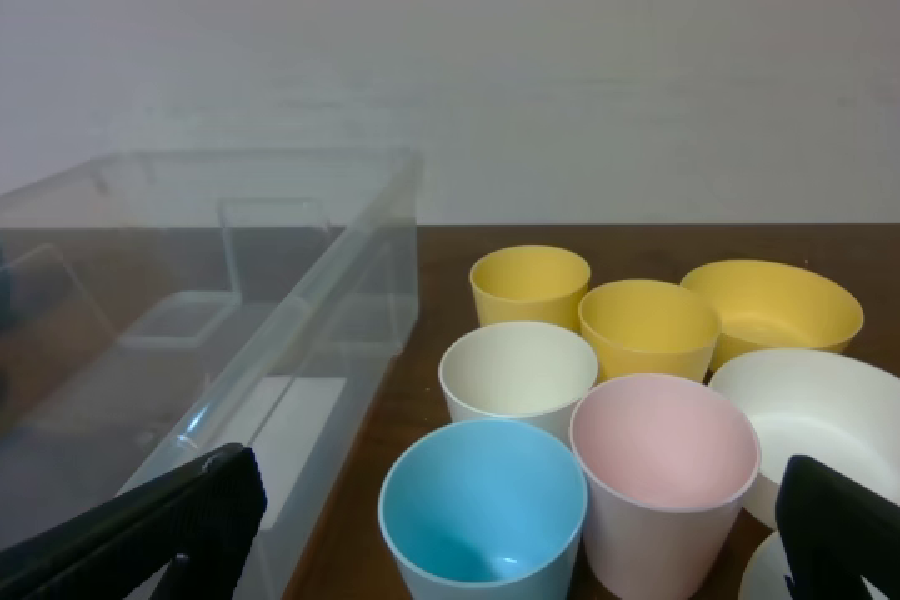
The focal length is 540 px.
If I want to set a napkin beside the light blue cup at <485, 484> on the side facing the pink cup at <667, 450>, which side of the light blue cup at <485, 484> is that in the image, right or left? right
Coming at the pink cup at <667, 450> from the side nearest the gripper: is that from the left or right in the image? left
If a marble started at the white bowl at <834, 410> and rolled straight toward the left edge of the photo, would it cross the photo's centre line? yes
